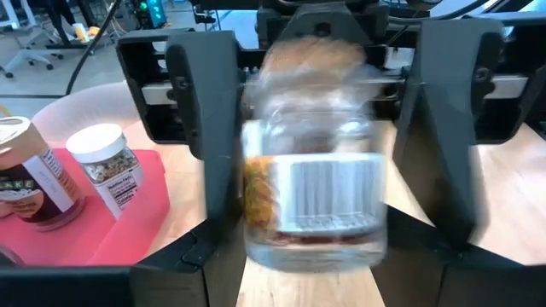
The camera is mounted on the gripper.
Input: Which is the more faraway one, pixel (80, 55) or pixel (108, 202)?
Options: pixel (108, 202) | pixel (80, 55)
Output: pixel (80, 55)
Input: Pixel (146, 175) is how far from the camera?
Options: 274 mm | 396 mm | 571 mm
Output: 274 mm
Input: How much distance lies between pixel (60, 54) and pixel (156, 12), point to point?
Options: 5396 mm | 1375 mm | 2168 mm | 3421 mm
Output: 1375 mm
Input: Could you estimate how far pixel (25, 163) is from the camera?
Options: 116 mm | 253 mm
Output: 253 mm
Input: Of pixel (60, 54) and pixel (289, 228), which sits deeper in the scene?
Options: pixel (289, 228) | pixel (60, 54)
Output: pixel (60, 54)
